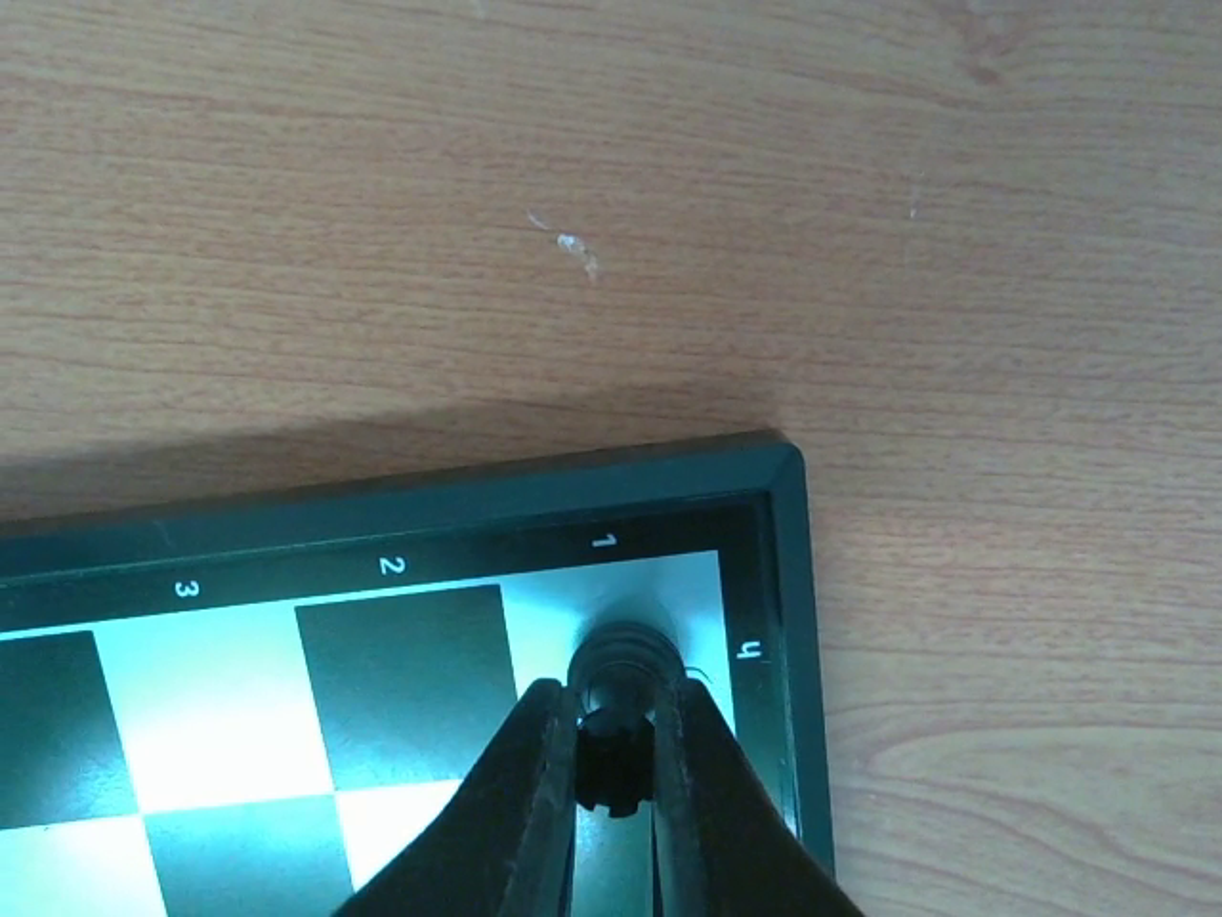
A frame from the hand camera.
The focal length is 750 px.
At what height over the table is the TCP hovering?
3.5 centimetres

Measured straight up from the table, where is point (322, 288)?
0.0 centimetres

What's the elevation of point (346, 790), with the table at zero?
1.6 centimetres

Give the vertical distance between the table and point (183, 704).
1.6 centimetres

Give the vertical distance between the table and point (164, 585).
1.6 centimetres

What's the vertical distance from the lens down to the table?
12.3 centimetres

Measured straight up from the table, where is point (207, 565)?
1.6 centimetres

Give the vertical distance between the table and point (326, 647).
1.6 centimetres

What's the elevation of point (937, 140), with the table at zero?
0.0 centimetres

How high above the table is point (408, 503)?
1.5 centimetres

